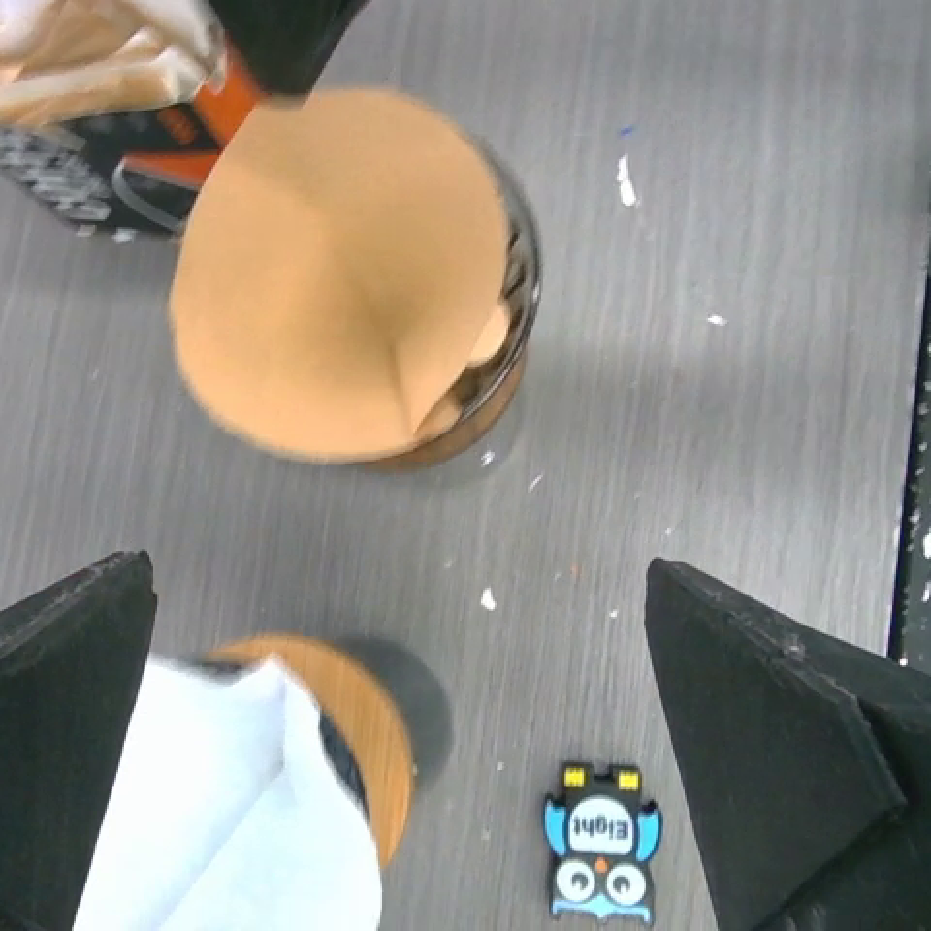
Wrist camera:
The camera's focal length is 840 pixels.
(1) Tool tip moves 19 cm along its heading. Still short of the brown paper coffee filter seen at x=346, y=241 afterwards? (yes/no)
Solution: No
(2) what's the side-to-side gap from the fingers to the white paper seen at x=237, y=848
Tell me briefly.
Solution: Roughly 4.3 cm left.
(3) Lateral offset, tool tip to the brown paper coffee filter seen at x=346, y=241? Tell me briefly.
Solution: 1.7 cm left.
